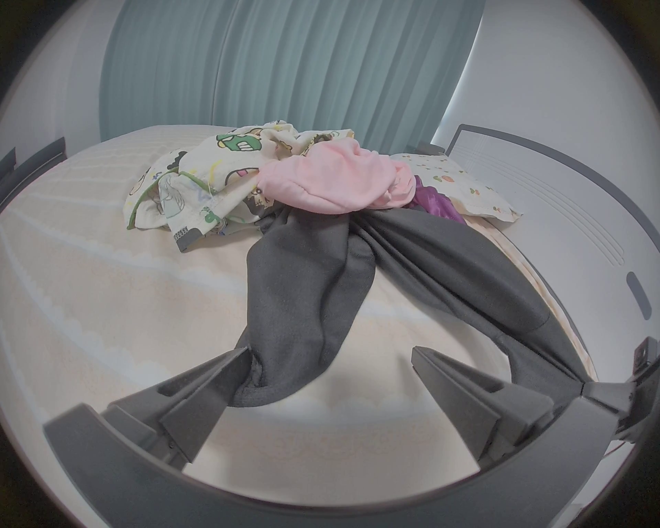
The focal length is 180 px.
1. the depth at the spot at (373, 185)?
about 6.3 inches
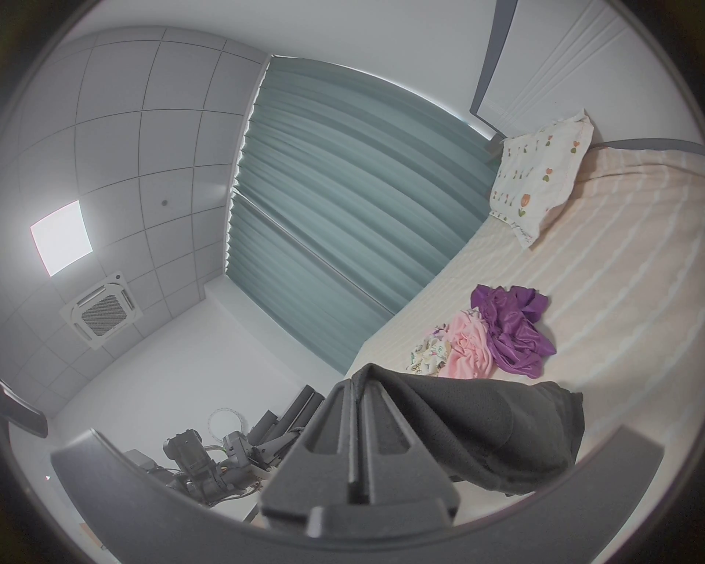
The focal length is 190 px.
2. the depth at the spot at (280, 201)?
about 75.5 inches
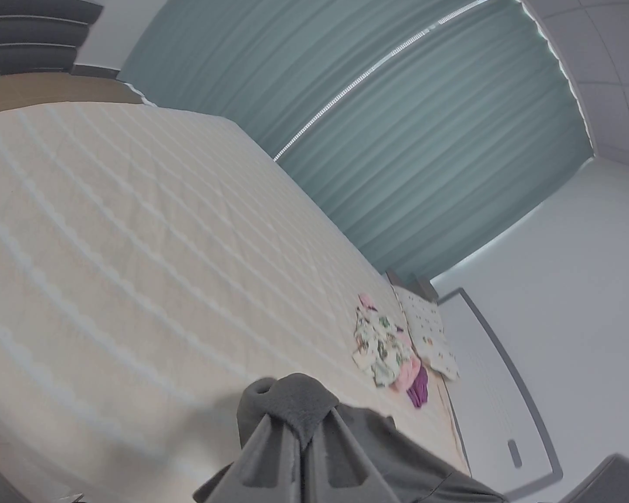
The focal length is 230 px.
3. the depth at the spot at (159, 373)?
about 8.1 inches
